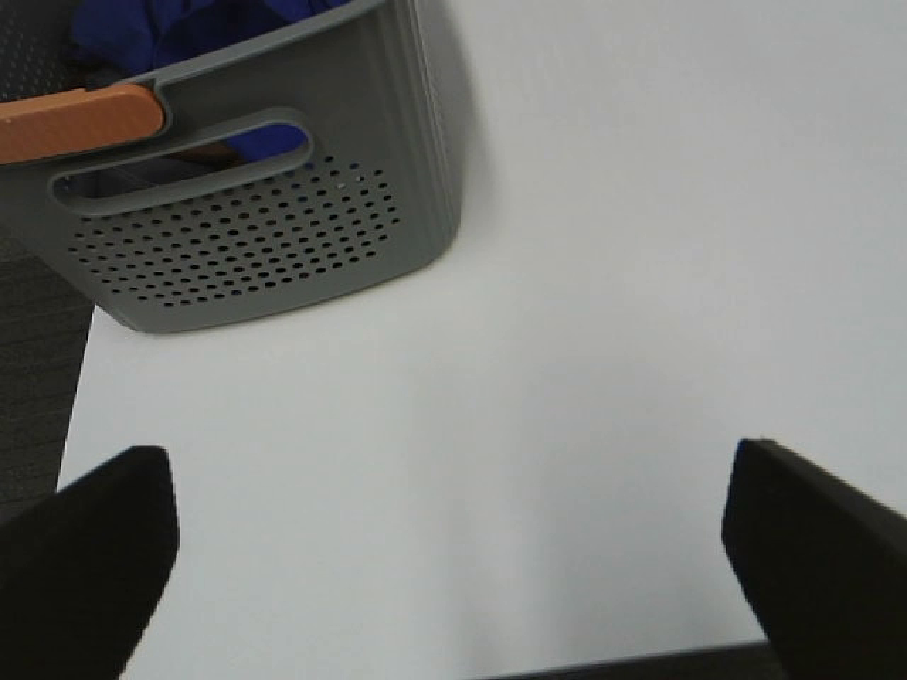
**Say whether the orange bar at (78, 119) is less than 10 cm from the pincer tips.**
no

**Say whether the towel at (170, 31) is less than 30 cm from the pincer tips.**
no

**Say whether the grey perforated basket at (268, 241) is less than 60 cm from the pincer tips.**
yes

